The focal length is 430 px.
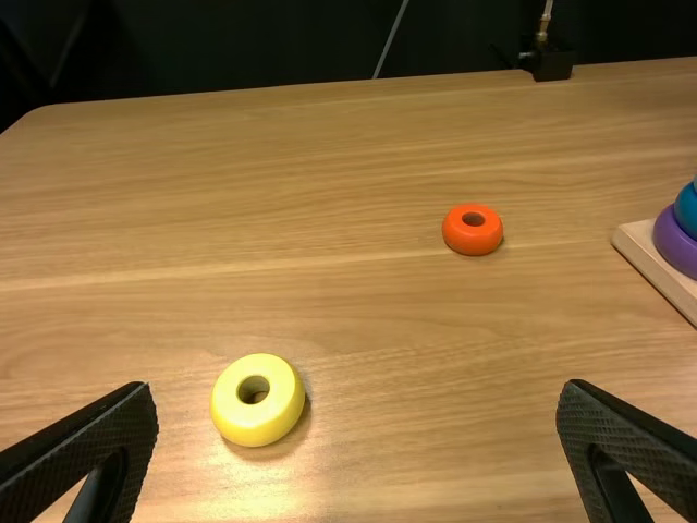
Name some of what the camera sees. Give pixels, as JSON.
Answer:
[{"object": "yellow ring", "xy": [257, 400]}]

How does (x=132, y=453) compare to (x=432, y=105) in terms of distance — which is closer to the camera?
(x=132, y=453)

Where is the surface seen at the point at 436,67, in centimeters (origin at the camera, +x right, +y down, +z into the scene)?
(12.8, -29.3, 64.6)

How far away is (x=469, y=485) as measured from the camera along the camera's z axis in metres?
0.195

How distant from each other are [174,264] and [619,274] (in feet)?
1.041

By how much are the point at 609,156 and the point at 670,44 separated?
42.8cm

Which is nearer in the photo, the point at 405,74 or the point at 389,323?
the point at 389,323

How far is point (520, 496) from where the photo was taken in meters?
0.190

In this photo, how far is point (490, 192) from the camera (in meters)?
0.365

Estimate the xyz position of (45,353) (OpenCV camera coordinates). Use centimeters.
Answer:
(-19.3, 5.9, 26.5)

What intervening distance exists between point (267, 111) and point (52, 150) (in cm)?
24.3

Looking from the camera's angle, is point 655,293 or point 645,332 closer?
point 645,332

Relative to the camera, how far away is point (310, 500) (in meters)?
0.194

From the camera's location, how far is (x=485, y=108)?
48.8 centimetres

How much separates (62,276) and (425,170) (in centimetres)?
31.1

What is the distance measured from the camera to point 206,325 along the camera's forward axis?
0.903ft

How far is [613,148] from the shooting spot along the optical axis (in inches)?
16.11

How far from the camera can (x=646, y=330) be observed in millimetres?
252
